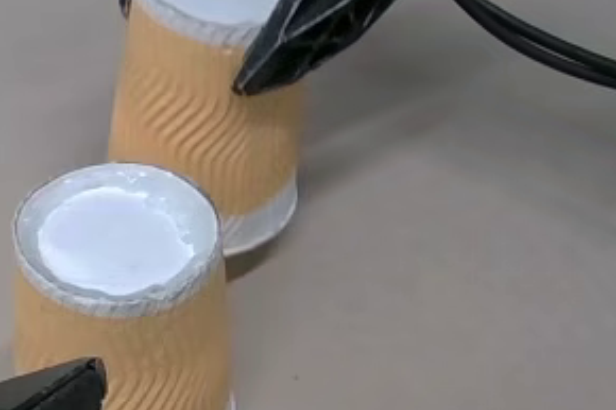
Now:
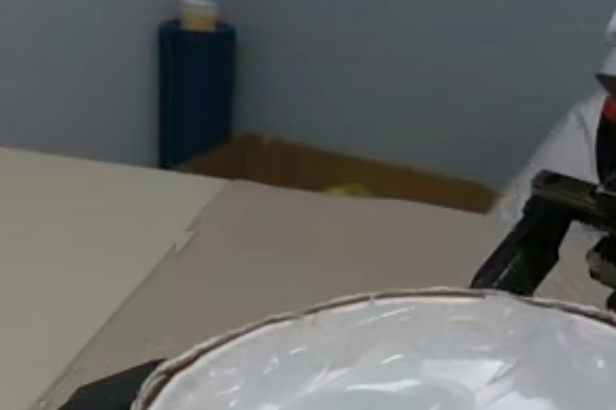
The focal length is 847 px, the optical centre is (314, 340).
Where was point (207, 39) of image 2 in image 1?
out of view
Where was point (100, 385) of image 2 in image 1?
on the gripper
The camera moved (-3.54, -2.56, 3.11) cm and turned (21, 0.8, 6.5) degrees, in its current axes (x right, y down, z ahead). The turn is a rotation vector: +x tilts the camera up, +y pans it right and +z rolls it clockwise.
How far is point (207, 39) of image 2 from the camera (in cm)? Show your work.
Same point in image 1: out of view, so can't triangulate
Estimated depth ≈ 112.2 cm
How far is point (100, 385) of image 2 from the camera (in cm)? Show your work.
Same point in image 1: it moves with the camera, so can't triangulate
Estimated depth ≈ 7.8 cm
